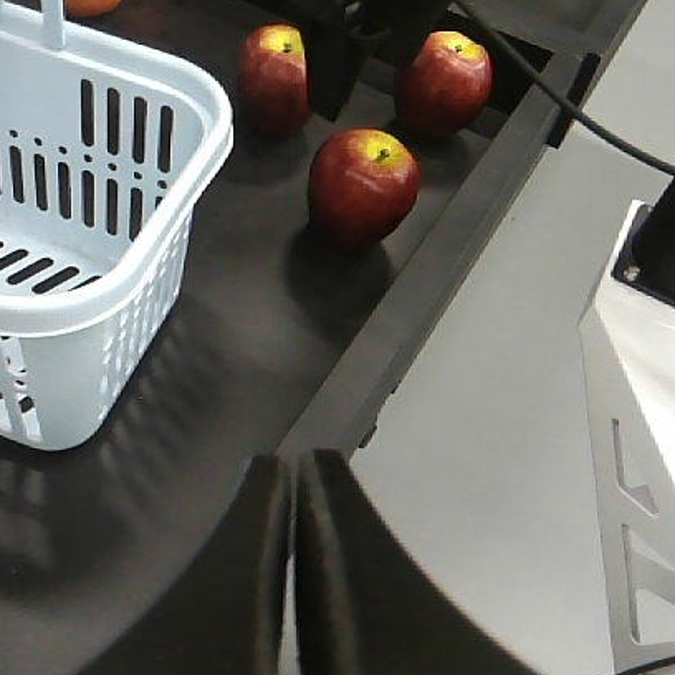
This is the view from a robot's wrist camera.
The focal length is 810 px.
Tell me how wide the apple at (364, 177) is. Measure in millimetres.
81
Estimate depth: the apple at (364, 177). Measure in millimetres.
534
